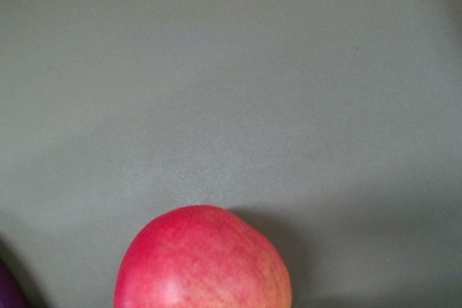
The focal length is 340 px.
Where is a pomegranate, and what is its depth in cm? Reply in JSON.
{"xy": [202, 296], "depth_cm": 13.3}
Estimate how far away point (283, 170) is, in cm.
19.4
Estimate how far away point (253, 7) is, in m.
0.198
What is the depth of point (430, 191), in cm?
17.3
